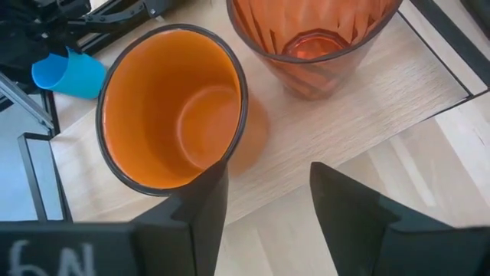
**Question:** Compared with the orange mug at <176, 118>, is the blue mug at <72, 75> closer to the camera or farther from it?
**Answer:** farther

**Question:** which direction does the orange mug at <176, 118> need to be dragged to reach the blue mug at <72, 75>, right or left?
**Answer:** left

**Question:** Say whether the orange mug at <176, 118> appears up or down from the blue mug at <72, 75> in the image.
**Answer:** down

